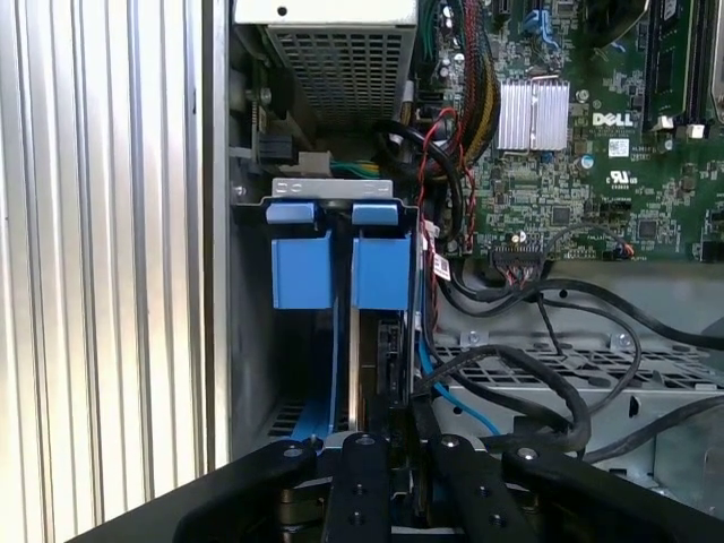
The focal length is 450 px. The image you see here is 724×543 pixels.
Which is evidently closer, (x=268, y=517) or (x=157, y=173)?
(x=268, y=517)

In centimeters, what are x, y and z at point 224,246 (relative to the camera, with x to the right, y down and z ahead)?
(-4.7, -1.1, 15.5)

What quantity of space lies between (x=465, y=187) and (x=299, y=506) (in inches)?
9.25

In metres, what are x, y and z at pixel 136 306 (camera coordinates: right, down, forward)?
(-0.168, 0.021, 0.333)

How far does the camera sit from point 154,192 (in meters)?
0.327

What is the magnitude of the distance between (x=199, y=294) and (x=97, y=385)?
10.5 centimetres

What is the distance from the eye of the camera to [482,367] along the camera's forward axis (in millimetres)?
258

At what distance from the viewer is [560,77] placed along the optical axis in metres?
0.288

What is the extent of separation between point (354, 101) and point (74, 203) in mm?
231

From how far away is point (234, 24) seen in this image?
0.152m

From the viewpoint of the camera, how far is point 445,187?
0.255 meters

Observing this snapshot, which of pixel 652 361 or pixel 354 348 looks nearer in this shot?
pixel 354 348

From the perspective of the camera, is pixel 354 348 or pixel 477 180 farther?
pixel 477 180

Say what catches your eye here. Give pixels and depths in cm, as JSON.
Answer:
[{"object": "disk", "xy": [303, 277], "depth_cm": 16.7}]

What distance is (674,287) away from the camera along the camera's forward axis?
311 mm

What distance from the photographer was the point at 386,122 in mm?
257

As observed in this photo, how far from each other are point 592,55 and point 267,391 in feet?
0.947

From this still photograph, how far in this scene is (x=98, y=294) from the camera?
13.06 inches
